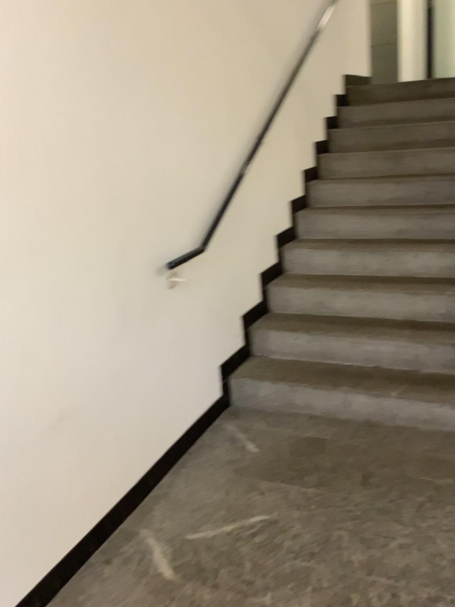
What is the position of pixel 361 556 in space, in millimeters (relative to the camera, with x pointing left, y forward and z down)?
(-441, 2084, 831)

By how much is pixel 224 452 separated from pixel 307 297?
1.14 m

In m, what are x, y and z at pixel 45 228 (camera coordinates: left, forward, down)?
(0.55, 1.93, -0.23)

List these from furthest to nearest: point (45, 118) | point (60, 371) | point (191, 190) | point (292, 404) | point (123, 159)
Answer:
point (292, 404)
point (191, 190)
point (123, 159)
point (60, 371)
point (45, 118)

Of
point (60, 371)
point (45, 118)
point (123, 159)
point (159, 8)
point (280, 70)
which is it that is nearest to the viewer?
point (45, 118)

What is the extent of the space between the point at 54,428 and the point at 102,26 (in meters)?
1.35

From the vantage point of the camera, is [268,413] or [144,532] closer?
[144,532]

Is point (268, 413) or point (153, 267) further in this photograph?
point (268, 413)

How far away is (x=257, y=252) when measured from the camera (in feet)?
11.6

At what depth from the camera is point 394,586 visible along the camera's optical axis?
1.94m

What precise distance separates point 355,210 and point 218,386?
1655 mm

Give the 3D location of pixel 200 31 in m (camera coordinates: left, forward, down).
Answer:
(0.12, 2.78, -1.21)

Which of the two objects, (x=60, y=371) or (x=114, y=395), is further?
(x=114, y=395)

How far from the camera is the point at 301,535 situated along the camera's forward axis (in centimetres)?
222

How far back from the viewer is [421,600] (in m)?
1.88

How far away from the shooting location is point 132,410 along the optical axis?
243 cm

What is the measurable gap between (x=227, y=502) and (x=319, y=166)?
2.94 m

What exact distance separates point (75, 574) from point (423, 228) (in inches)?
108

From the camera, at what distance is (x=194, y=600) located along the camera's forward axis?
1960 millimetres

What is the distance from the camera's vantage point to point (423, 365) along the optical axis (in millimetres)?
3007

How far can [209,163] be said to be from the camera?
2940mm

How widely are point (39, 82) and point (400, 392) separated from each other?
2.06m

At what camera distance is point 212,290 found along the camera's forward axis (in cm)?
305
